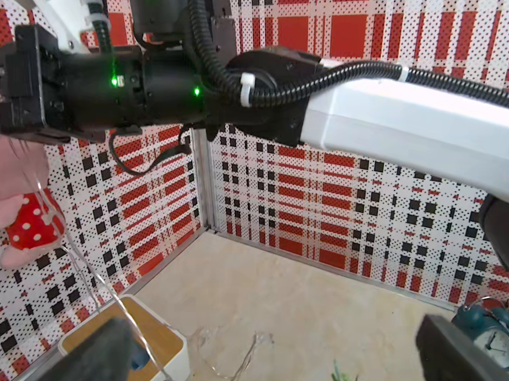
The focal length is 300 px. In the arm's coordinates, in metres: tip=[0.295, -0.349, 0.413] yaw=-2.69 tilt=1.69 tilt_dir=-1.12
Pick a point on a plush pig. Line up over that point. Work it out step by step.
Plush pig: pixel (14, 192)
Spot straight below the gripper: below the picture
Offset right in the picture ~ -0.327 m
Offset up in the picture ~ 0.270 m
Picture right, in the arm's axes = (cos(yaw), sin(yaw)) = (cos(-2.69), sin(-2.69)) = (-0.900, -0.436)
Picture up, in the arm's axes = (-sin(yaw), cos(yaw)) = (0.436, -0.900)
Move = offset right * picture right + offset up * picture up = -0.327 * (-0.900, -0.436) + 0.270 * (0.436, -0.900) = (0.412, -0.100) m
Goal = tip + move = (0.295, -0.349) + (0.412, -0.100) = (0.707, -0.449) m
Distance to move = sqrt(0.412**2 + (-0.100)**2) = 0.424 m
Lined up before the move (within 0.02 m)? 0.424 >= 0.02, so no
